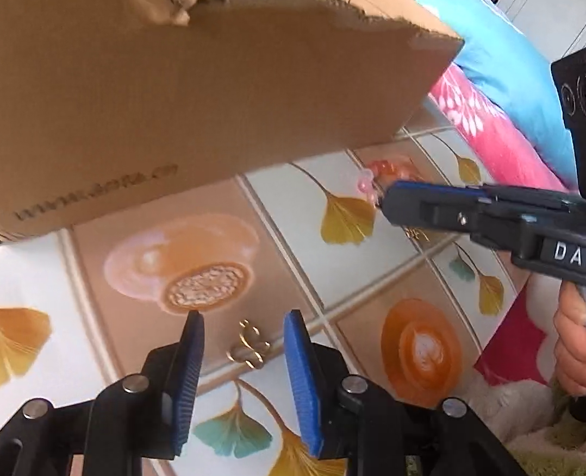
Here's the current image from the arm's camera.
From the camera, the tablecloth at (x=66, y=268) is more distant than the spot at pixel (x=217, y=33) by 0.028m.
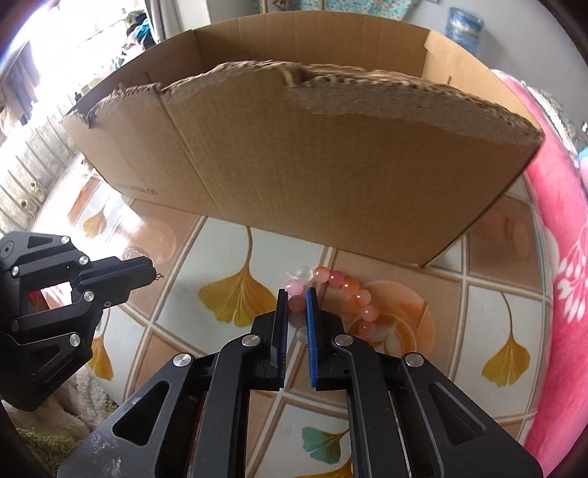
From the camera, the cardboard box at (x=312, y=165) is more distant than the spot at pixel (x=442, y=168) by 0.020m.
